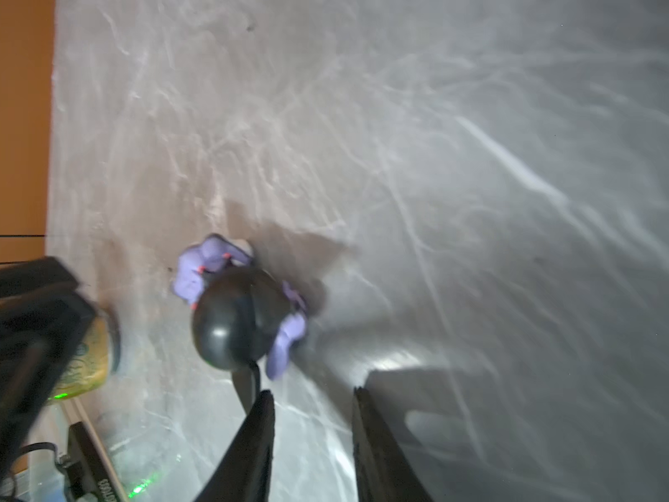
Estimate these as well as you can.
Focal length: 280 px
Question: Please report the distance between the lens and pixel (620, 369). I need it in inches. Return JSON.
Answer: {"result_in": 2.6}

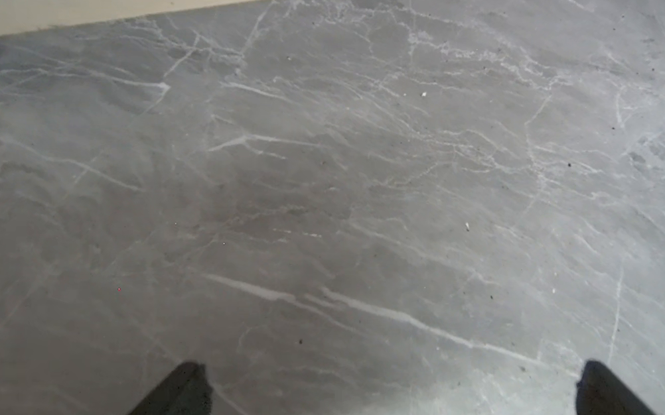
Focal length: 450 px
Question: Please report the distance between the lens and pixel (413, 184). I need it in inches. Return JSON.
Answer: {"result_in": 6.8}

